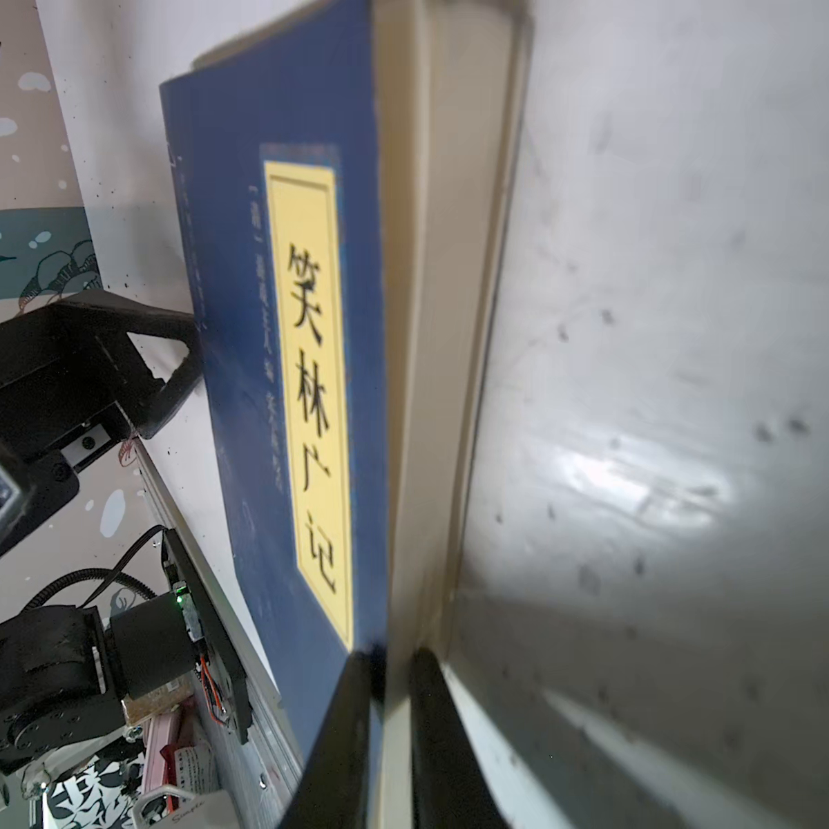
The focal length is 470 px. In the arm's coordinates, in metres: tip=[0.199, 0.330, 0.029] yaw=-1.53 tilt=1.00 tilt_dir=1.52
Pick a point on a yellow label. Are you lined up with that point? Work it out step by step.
Yellow label: pixel (302, 185)
Spot straight below the gripper: (438, 640)
Gap right in the picture ≈ -0.021 m
Gap up in the picture ≈ 0.085 m
Picture right, in the arm's axes = (cos(yaw), sin(yaw)) = (cos(-1.53), sin(-1.53)) = (0.041, -0.999)
Picture up, in the arm's axes = (-sin(yaw), cos(yaw)) = (0.999, 0.041)
Move = gap right · picture right + gap up · picture up = -0.021 · (0.041, -0.999) + 0.085 · (0.999, 0.041) = (0.084, 0.024) m
Target = tip + move = (0.199, 0.330) + (0.084, 0.024) = (0.283, 0.354) m
Length of the move = √(0.084² + 0.024²) = 0.087 m
Lined up (within 0.02 m)? 0.087 ≥ 0.02, so no
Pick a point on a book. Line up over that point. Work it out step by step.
Book: pixel (343, 125)
Spot straight below the gripper: (438, 640)
Gap right in the picture ≈ -0.005 m
Gap up in the picture ≈ 0.091 m
Picture right, in the arm's axes = (cos(yaw), sin(yaw)) = (cos(-1.53), sin(-1.53)) = (0.041, -0.999)
Picture up, in the arm's axes = (-sin(yaw), cos(yaw)) = (0.999, 0.041)
Move = gap right · picture right + gap up · picture up = -0.005 · (0.041, -0.999) + 0.091 · (0.999, 0.041) = (0.091, 0.009) m
Target = tip + move = (0.199, 0.330) + (0.091, 0.009) = (0.290, 0.339) m
Length of the move = √(0.091² + 0.009²) = 0.091 m
Lined up to begin with (within 0.02 m)? 0.091 ≥ 0.02, so no
